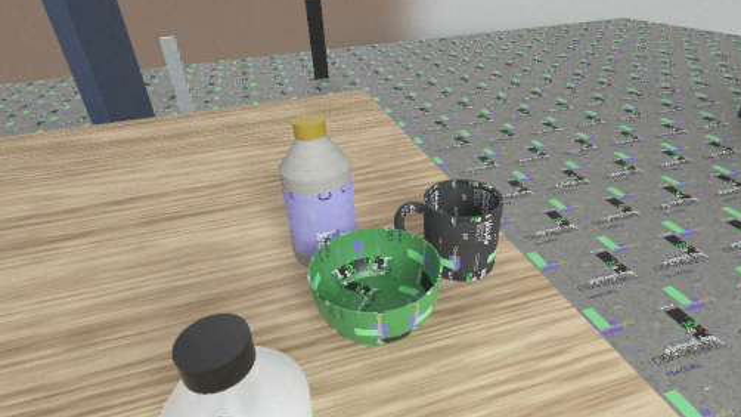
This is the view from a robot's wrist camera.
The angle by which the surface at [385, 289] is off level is 0°.
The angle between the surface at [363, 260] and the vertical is 21°.
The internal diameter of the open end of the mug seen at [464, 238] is 6.6cm.
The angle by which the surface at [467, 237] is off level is 89°.
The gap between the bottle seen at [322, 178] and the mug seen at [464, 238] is 4.0cm.
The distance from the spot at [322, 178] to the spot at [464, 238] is 13.6cm.
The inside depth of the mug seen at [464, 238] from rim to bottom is 6.6cm.
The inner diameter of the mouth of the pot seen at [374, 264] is 10.6cm.
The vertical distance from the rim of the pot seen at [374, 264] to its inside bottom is 4.6cm.
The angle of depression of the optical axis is 31°.
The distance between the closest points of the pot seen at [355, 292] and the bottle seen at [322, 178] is 1.9cm.
